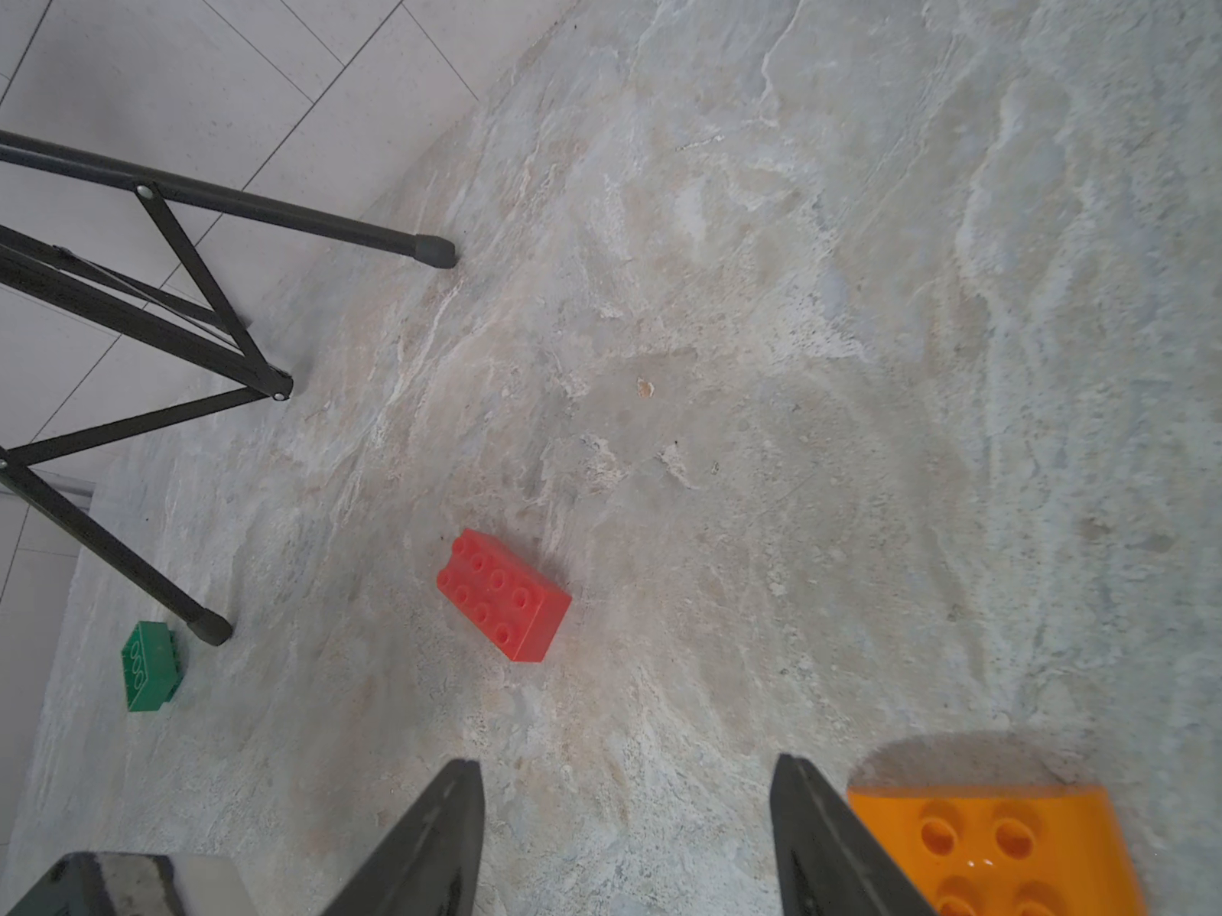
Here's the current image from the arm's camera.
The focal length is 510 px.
A ruler laid along the red rectangular eight-stud brick would read about 6.3 cm.
The distance between the lens and the red rectangular eight-stud brick is 22.9 cm.
To grasp the red rectangular eight-stud brick, the gripper must open about 3.4 cm.
